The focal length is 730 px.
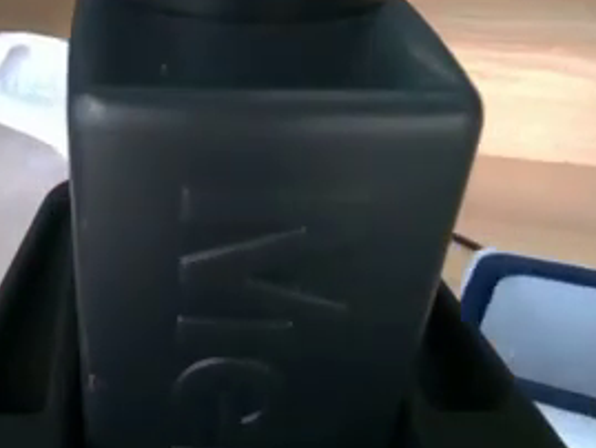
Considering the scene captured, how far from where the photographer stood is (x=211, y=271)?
6.3 centimetres

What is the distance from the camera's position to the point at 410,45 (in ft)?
0.216

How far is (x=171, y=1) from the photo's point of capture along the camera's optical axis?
64 millimetres

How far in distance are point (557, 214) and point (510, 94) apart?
12.6 cm

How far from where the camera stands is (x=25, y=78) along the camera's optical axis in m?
0.426

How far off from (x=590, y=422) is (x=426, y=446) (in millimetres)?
214

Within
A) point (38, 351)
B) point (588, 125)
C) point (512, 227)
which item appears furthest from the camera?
point (588, 125)

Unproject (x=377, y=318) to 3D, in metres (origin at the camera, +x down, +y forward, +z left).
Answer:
(0.009, 0.069, -0.007)

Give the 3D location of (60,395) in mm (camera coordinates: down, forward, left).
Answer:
(19, 76, 26)

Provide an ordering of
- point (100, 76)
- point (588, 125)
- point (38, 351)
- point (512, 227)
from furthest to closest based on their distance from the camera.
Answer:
point (588, 125) > point (512, 227) > point (38, 351) > point (100, 76)

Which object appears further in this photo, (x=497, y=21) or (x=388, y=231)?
(x=497, y=21)

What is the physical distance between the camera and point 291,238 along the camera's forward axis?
0.205ft

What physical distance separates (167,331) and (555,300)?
0.290m

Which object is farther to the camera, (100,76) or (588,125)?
(588,125)

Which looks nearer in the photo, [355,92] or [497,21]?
[355,92]

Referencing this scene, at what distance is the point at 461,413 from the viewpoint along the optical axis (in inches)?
3.26

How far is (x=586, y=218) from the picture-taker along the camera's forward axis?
554 mm

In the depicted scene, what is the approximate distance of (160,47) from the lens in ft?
0.197

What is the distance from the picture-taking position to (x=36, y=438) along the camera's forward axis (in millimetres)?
69

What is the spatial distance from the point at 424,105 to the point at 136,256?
27 mm

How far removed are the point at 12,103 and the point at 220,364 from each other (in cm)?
40.8

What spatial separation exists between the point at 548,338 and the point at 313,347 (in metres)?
0.259

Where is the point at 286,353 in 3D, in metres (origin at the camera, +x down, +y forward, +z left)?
(0.012, 0.070, 0.001)
